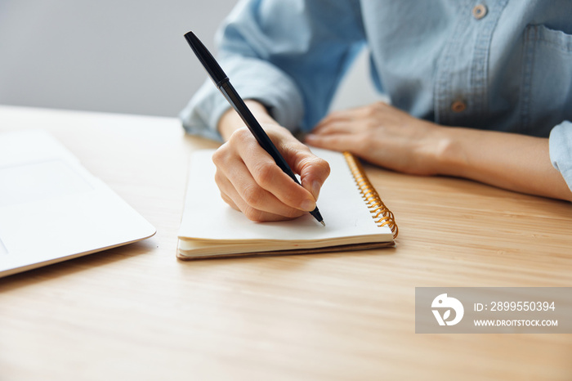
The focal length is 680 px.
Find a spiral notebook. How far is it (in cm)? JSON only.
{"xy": [285, 237], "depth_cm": 42.6}
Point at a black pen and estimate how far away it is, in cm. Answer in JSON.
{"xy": [240, 107], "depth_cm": 44.9}
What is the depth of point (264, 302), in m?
0.38
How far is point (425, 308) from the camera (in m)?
0.38
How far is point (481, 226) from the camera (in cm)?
46.4
